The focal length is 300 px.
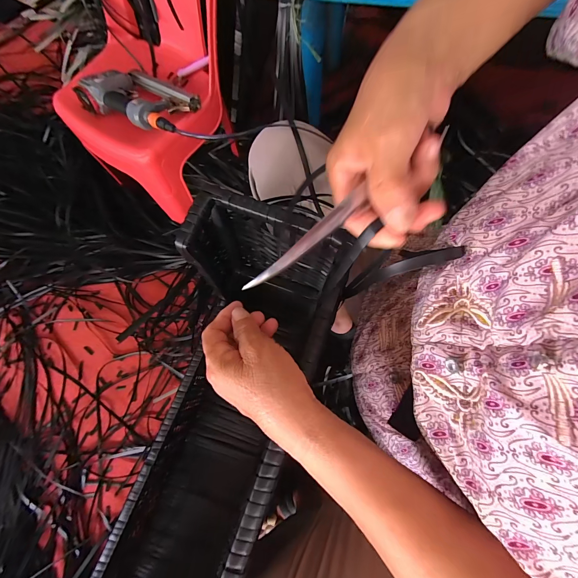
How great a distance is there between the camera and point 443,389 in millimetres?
231

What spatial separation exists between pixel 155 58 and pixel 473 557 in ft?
3.505

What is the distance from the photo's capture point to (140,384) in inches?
30.97

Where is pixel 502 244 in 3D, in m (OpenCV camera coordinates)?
(0.147, -0.030, 0.204)

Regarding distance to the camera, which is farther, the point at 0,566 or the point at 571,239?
the point at 0,566

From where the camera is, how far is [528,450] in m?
0.167

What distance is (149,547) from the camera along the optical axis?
63.5cm

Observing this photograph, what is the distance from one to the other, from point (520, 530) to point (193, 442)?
663 millimetres

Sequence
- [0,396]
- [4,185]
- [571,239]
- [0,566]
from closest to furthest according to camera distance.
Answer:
[571,239] → [0,566] → [0,396] → [4,185]

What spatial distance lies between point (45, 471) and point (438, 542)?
0.887 metres

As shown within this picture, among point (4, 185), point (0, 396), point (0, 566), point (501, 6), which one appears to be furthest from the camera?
point (4, 185)

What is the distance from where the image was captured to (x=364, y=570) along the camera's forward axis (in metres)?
0.305

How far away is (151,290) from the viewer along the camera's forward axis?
906mm

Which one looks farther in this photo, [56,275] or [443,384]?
[56,275]

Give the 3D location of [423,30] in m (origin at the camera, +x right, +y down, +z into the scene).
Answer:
(0.083, -0.160, 0.184)

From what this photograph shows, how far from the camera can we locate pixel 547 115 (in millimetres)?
1031

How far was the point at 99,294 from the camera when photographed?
87.5 centimetres

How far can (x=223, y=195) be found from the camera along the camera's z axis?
336 mm

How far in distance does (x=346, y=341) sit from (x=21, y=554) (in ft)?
2.814

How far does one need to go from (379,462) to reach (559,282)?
6.82 inches

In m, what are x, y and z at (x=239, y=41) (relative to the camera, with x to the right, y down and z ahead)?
(-0.122, -0.612, 0.735)

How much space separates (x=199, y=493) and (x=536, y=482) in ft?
2.325

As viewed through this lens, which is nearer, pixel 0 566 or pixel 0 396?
pixel 0 566
